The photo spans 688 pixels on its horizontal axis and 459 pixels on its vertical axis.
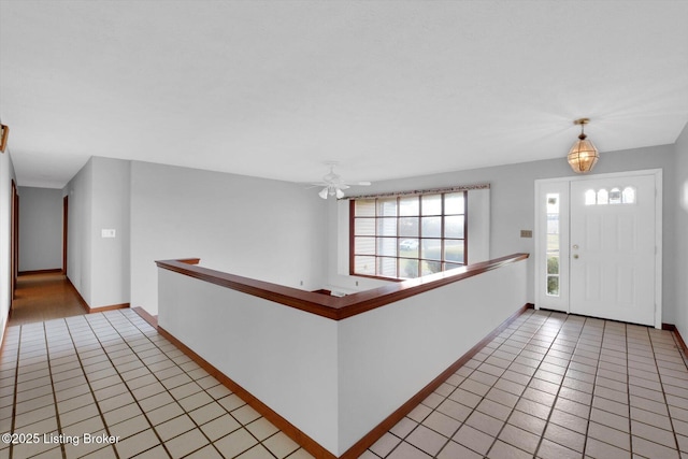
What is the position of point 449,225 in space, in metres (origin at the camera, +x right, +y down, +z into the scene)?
(1.92, -0.08, 5.79)

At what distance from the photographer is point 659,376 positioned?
266 cm

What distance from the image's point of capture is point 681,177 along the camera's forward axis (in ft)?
11.3

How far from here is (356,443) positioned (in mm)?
1731

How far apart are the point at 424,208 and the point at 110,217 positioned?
5218 mm

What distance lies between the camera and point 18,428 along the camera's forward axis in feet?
6.51

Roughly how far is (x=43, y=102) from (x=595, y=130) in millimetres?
5044

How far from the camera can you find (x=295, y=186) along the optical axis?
7.02 m

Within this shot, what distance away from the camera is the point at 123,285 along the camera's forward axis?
15.8 ft

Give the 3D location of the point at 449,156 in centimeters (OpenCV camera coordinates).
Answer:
(147, -102, 444)

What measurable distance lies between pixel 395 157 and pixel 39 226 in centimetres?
963

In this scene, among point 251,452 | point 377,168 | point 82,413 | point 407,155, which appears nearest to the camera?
point 251,452

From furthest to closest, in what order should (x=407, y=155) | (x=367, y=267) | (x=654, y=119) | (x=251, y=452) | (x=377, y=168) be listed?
(x=367, y=267), (x=377, y=168), (x=407, y=155), (x=654, y=119), (x=251, y=452)

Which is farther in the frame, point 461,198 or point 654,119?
point 461,198

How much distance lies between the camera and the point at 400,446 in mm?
1821

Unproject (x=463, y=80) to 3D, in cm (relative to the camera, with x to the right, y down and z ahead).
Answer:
(83, -103, 220)

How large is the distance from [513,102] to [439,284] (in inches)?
62.4

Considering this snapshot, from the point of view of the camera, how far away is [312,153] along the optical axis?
4.27 m

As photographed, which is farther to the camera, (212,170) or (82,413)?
(212,170)

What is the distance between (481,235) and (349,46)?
4271 mm

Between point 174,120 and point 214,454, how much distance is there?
273 cm

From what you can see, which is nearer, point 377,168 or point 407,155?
point 407,155

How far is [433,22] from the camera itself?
159cm
